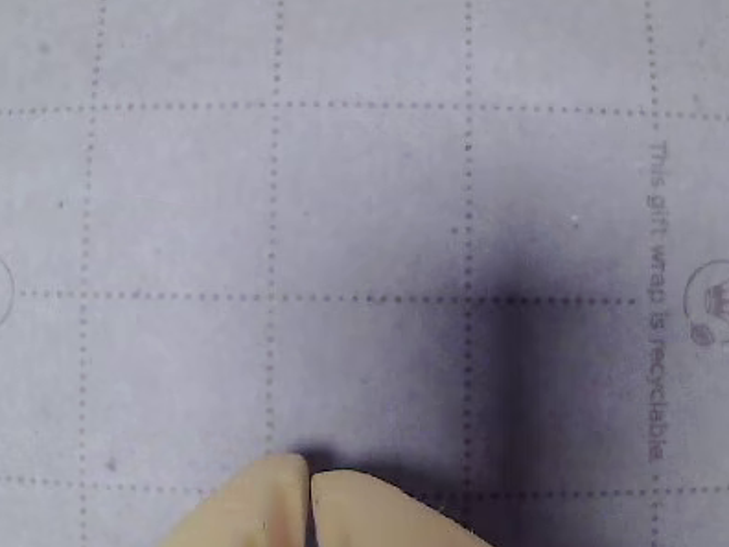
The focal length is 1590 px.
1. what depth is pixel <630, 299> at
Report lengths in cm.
~10.7 centimetres
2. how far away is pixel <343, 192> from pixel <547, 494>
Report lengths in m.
~0.025 metres
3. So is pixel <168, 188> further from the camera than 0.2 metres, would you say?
no
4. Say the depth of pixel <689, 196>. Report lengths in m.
~0.107 metres
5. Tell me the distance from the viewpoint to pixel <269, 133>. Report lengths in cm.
~10.6 centimetres
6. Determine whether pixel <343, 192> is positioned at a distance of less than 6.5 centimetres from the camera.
no
